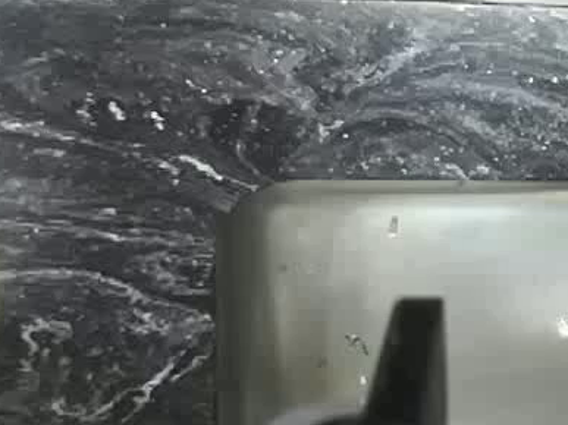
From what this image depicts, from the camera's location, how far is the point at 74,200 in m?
0.510

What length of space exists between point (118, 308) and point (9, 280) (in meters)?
0.047

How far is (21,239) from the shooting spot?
1.685 feet

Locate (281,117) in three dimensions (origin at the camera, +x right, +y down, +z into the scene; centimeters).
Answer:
(0.0, -4.3, 50.2)

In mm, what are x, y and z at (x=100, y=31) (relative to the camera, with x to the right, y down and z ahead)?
(-76, -79, 497)

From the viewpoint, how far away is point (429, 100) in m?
0.499

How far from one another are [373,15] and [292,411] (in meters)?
0.286

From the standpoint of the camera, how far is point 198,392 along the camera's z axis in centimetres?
52.6

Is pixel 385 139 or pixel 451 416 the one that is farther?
pixel 451 416

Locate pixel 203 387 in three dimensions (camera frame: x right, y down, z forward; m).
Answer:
(-0.036, 0.082, 0.525)

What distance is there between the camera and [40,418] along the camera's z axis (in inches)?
20.79

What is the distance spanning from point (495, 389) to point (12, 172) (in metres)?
0.337

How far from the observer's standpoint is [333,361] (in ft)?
2.236

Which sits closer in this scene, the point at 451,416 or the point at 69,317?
the point at 69,317

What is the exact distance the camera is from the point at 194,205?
1.672ft

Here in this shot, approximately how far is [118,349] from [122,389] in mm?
19

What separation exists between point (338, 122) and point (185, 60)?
7.2 cm

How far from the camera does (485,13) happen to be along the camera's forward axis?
19.38 inches

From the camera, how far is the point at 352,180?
0.508 meters

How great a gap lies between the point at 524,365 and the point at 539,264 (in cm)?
7.0
